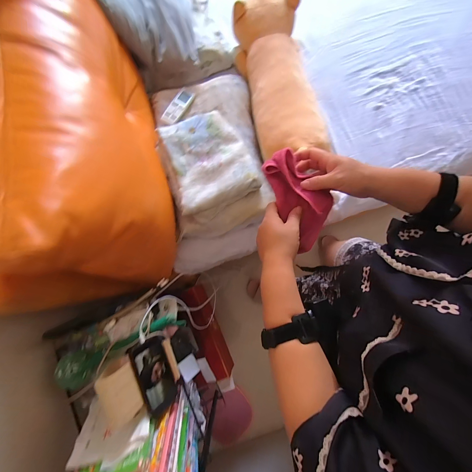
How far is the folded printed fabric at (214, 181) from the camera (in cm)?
74.8
